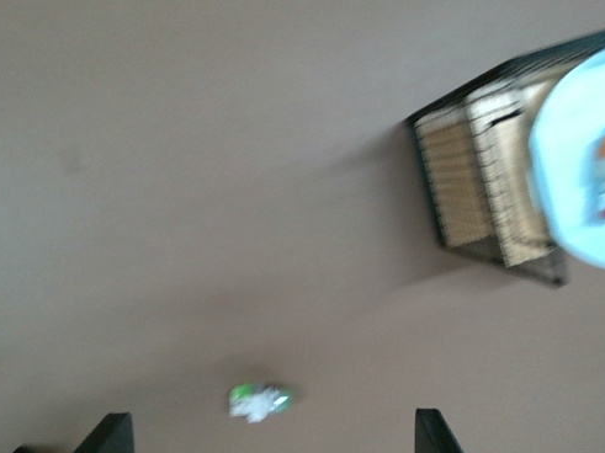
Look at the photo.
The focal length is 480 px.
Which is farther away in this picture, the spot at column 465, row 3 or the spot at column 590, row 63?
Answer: The spot at column 465, row 3
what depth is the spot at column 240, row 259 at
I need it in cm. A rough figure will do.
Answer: 56 cm
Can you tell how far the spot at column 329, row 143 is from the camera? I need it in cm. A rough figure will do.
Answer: 55 cm
